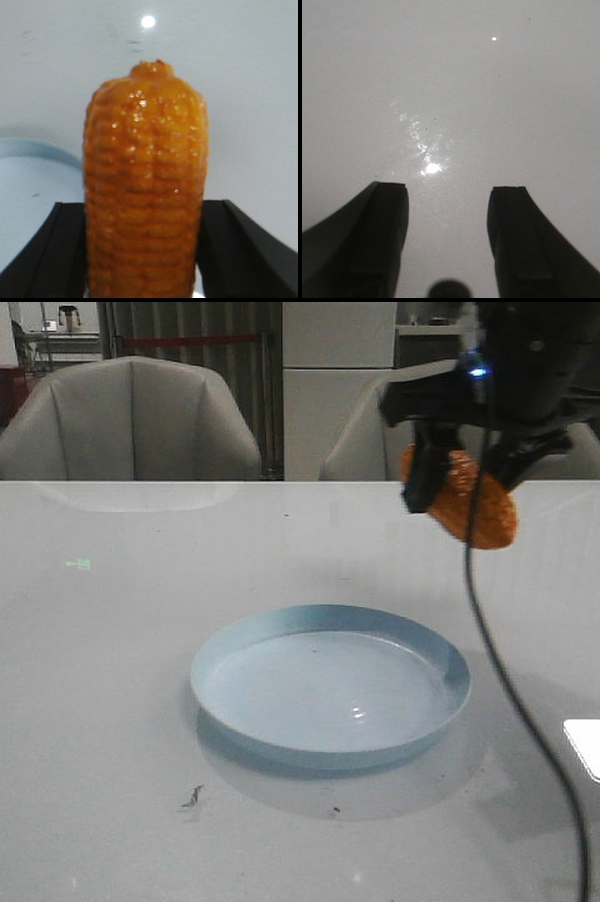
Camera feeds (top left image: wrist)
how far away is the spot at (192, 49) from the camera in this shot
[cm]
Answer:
24.1 centimeters.
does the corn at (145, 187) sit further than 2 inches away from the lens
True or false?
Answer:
True.
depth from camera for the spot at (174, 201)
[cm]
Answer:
8.8 centimeters.
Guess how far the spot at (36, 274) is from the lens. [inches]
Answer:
3.0 inches.
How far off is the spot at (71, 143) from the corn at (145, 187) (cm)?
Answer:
16.3 centimeters.
